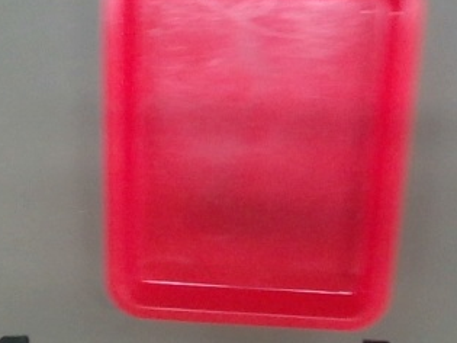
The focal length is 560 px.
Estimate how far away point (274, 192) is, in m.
0.534
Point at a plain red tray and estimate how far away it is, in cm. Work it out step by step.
Location: (261, 73)
Opposite edges: (107, 134), (405, 147)
Size in the image = √((405 − 107)² + (147 − 134)²) = 298 px
Real size ≈ 26.6 cm
Depth = focal length × real size / size in the image = 560 × 26.6 / 298 = 50.0 cm
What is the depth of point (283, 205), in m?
0.537
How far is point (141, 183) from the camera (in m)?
0.536
